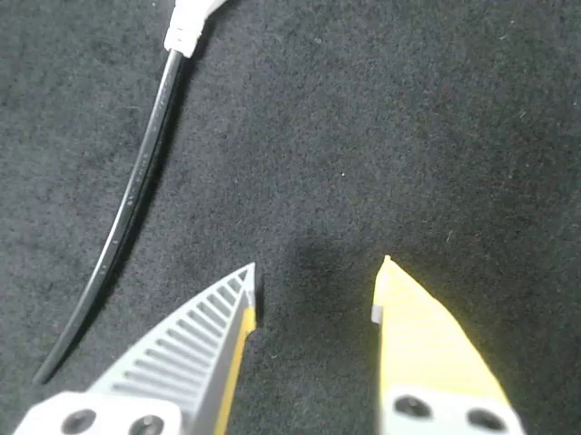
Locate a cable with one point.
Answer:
[137,208]

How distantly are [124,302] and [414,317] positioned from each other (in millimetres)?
103

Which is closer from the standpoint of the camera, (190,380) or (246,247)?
(190,380)

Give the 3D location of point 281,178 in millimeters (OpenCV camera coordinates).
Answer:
(1, -12, 152)

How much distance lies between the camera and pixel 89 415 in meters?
0.071

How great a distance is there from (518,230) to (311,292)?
0.081 metres

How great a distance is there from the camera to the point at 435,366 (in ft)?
0.278

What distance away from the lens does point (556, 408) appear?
0.516 ft

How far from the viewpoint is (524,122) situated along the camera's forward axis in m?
0.155

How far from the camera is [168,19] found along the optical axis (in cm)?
15.0

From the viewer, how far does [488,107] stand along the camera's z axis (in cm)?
15.4

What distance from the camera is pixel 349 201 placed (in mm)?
153

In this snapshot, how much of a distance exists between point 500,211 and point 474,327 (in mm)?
45

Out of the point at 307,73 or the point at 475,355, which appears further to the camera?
the point at 307,73

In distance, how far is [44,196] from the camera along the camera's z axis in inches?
5.92

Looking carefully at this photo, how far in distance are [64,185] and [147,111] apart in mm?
41

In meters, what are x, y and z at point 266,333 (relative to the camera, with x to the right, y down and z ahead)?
(-0.005, 0.045, 0.153)
